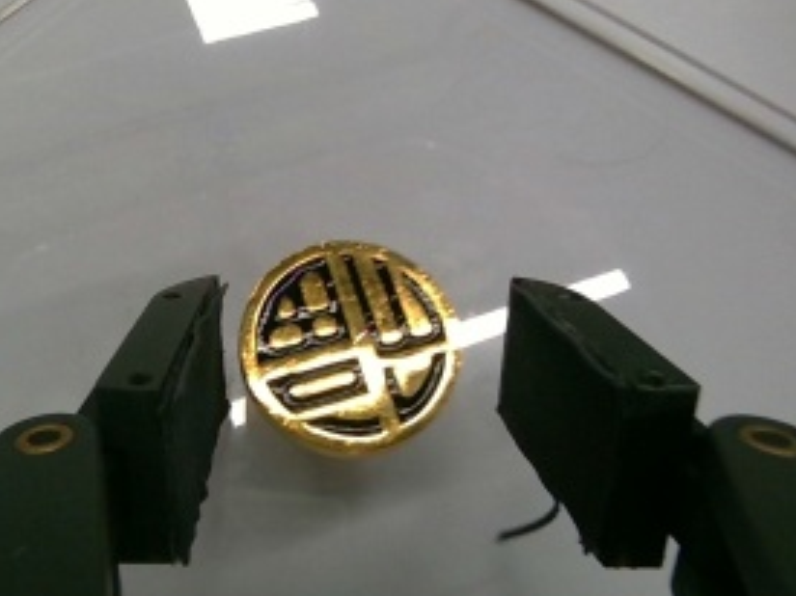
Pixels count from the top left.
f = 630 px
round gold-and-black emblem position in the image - (354,345)
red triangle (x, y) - Not visible.
